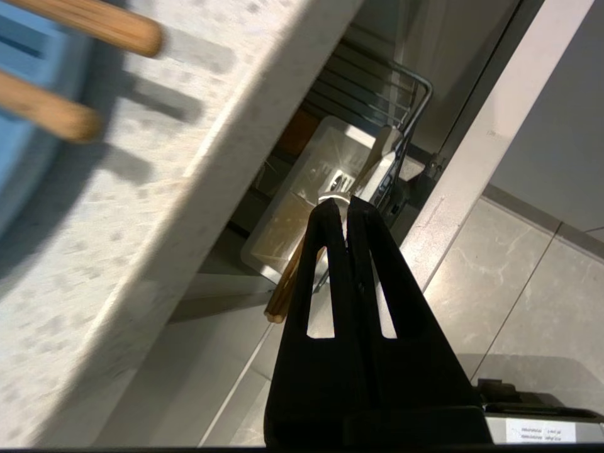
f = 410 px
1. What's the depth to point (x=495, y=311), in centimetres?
Around 85.7 centimetres.
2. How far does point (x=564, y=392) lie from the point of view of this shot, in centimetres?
81.0 centimetres.
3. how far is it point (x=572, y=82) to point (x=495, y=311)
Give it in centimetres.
Best guess: 57.3 centimetres.
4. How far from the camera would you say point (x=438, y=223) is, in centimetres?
Close to 17.8 centimetres.
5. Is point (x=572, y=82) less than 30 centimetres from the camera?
No.
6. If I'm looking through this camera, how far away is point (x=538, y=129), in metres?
Close to 0.509 metres.
